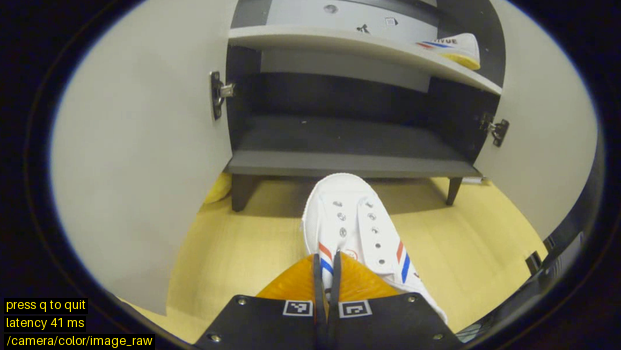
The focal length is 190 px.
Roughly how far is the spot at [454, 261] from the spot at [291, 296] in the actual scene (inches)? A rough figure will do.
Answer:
13 inches
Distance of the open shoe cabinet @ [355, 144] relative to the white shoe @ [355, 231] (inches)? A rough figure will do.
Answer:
8 inches
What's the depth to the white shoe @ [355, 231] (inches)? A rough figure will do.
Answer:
6 inches
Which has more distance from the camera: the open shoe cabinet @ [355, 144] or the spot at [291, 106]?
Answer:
the spot at [291, 106]
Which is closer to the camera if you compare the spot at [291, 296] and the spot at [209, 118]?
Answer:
the spot at [291, 296]
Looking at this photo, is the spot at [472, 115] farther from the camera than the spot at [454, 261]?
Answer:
yes
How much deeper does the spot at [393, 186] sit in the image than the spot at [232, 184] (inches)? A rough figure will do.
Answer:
4 inches
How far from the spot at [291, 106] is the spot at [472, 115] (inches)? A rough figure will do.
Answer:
18 inches
